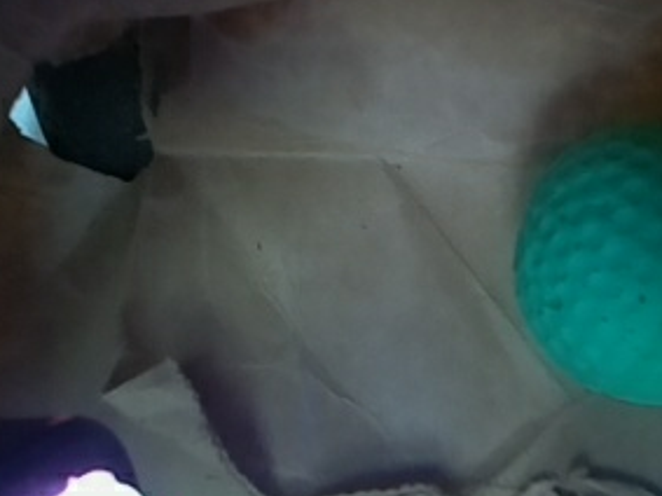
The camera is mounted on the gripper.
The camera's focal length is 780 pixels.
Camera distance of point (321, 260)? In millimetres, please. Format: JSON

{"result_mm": 137}

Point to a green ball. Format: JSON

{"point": [660, 260]}

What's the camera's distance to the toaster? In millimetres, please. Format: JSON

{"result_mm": null}

